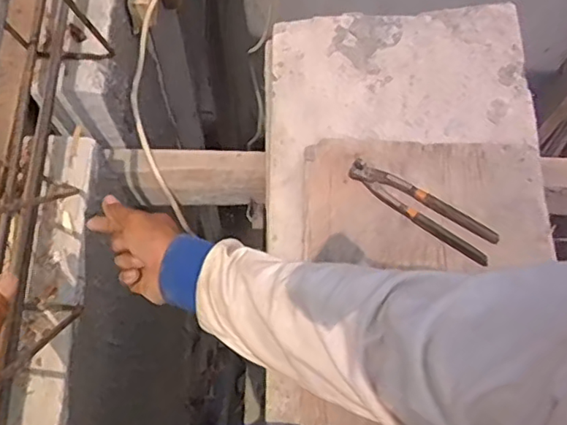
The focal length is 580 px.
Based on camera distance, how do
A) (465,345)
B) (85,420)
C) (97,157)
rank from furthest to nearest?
(97,157) → (85,420) → (465,345)

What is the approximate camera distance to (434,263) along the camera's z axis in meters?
0.774

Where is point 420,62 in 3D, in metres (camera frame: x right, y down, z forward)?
(0.217, -0.238, 0.913)

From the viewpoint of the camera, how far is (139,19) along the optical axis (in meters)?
0.953

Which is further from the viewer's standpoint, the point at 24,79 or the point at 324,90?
the point at 324,90

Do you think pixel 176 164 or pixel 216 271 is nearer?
pixel 216 271

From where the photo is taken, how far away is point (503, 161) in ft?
2.771

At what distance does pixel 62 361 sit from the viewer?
2.172 ft

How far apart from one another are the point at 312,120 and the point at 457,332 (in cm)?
55.7

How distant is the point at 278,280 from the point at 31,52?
0.533 metres

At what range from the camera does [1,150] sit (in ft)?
2.389

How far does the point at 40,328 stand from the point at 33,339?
16 millimetres

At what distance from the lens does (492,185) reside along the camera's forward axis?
829 mm

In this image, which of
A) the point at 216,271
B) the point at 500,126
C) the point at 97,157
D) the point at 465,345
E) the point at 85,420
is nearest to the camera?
the point at 465,345

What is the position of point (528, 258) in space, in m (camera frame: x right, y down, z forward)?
(0.328, 0.062, 0.770)

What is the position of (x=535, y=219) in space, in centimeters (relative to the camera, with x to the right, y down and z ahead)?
(35.4, 1.0, 80.7)

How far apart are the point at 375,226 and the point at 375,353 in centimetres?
37.8

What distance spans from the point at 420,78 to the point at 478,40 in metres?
0.132

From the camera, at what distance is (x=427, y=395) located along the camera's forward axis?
0.356m

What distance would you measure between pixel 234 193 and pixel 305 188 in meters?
0.167

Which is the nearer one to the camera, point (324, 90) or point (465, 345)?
point (465, 345)

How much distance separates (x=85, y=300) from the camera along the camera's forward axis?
28.75 inches

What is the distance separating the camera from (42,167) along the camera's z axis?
72.7cm
